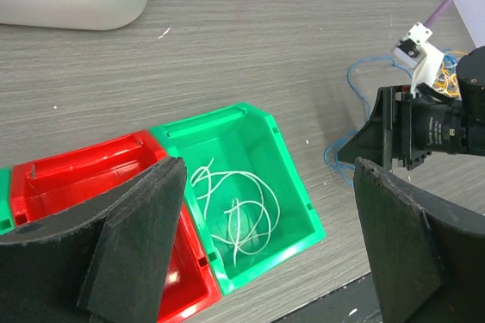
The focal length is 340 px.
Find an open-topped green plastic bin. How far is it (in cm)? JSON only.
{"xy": [236, 137], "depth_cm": 42.6}
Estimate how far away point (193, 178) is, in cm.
38.6
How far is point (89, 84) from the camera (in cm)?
37.6
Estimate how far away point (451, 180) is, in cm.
56.7
